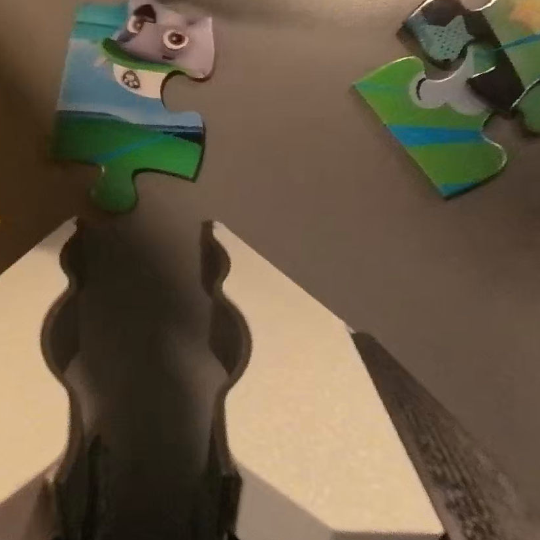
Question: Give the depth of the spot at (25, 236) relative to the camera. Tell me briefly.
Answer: 14.1 centimeters or so.

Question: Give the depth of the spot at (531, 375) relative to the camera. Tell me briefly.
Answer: 16.7 centimeters or so.

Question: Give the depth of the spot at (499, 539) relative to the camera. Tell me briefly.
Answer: 7.0 centimeters or so.

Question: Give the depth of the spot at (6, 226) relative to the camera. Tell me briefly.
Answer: 14.0 centimeters or so.

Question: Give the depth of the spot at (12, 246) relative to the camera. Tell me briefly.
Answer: 14.0 centimeters or so.

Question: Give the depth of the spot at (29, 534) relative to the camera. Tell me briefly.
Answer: 6.2 centimeters or so.

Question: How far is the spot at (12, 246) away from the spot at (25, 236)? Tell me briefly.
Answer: About 0.5 centimeters apart.

